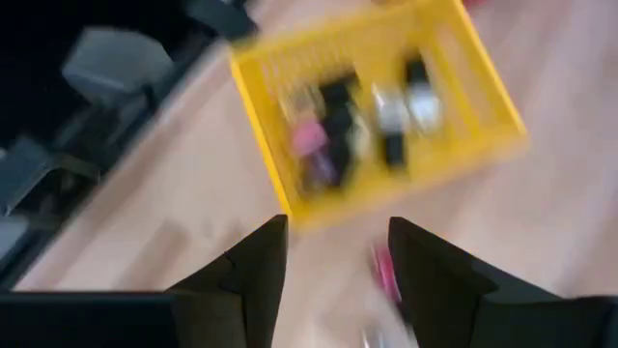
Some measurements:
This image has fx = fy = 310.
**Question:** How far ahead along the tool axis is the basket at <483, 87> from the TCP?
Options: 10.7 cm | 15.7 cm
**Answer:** 10.7 cm

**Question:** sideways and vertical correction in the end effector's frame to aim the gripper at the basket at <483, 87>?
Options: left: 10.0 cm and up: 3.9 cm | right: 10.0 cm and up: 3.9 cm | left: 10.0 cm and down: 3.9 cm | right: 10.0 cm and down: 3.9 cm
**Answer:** right: 10.0 cm and up: 3.9 cm

